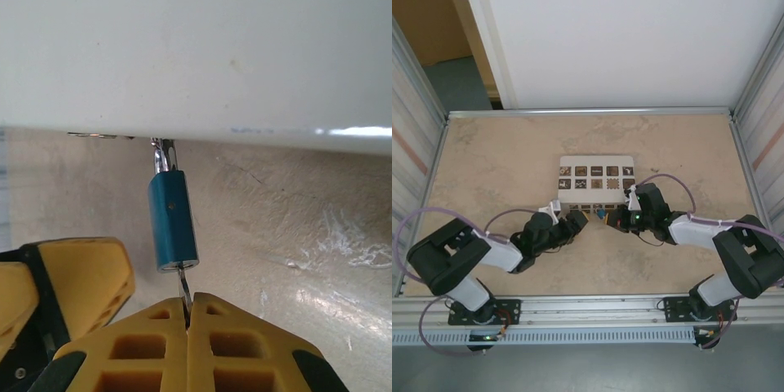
1. What's the camera depth reading for the blue padlock at (173, 220)? I need it in inches.
3.4
2. What's the camera depth reading for pixel (341, 160)? I need it in inches.
4.4
3. What's the camera depth reading for pixel (350, 218)? I need it in inches.
4.4
4. What's the camera depth reading for pixel (366, 271)? I need it in inches.
4.3
5. What's the camera depth reading for pixel (303, 153)? I need it in inches.
4.8
